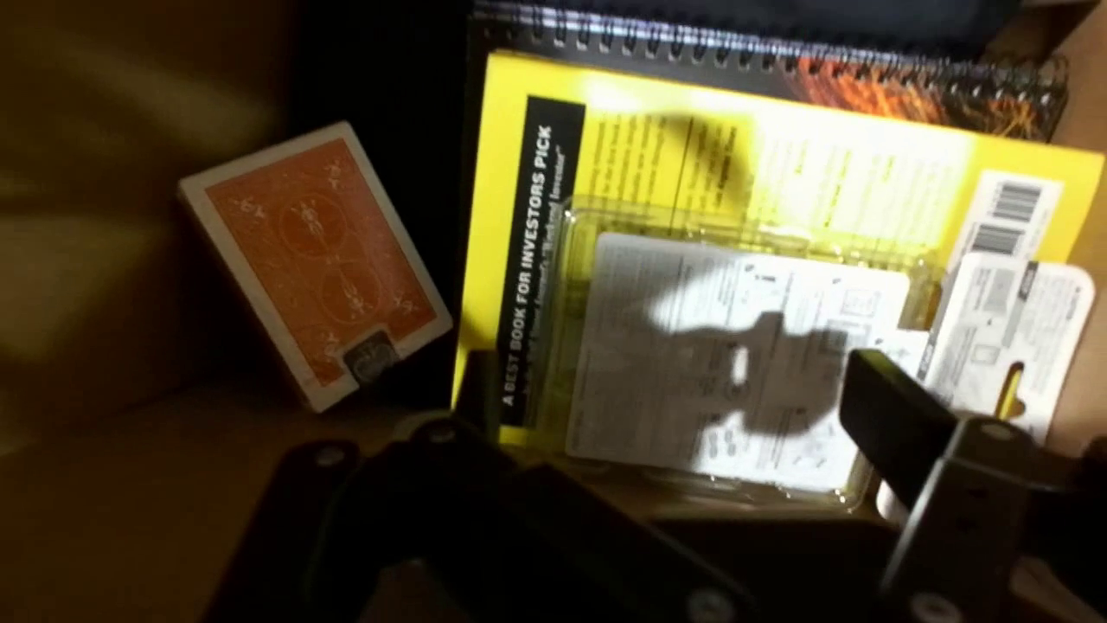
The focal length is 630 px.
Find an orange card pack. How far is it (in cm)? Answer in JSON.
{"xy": [325, 260], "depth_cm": 25.1}
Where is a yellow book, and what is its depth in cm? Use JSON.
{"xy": [648, 163], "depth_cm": 22.6}
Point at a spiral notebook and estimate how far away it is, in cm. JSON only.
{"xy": [917, 86], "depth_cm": 22.8}
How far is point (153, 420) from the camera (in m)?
0.228
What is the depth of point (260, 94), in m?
0.263
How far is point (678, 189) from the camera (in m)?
0.228
